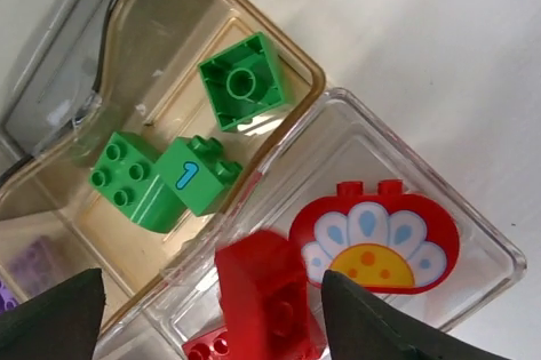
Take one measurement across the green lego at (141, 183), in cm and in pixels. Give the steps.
Actual size ~ 5.0 cm
Edge pixels: (104, 150), (179, 217)
Size in pixels = sqrt((179 - 104)**2 + (217 - 150)**2) = 101 px
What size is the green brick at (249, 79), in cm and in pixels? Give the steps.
Actual size ~ 3.4 cm
Edge pixels: (210, 99), (279, 64)
Size in pixels = sqrt((279 - 210)**2 + (99 - 64)**2) = 77 px
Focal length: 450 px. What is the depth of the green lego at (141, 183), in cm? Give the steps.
Distance = focal length * actual size / size in pixels = 450 * 5.0 / 101 = 22.3 cm
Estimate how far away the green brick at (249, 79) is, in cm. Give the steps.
Distance = focal length * actual size / size in pixels = 450 * 3.4 / 77 = 19.9 cm
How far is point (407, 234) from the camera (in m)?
0.165
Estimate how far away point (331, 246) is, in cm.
17.6
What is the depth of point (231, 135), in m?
0.216
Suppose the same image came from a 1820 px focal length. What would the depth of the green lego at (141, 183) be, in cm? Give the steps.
Distance = focal length * actual size / size in pixels = 1820 * 5.0 / 101 = 90.1 cm
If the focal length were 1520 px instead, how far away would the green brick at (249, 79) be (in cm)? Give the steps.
Distance = focal length * actual size / size in pixels = 1520 * 3.4 / 77 = 67.1 cm
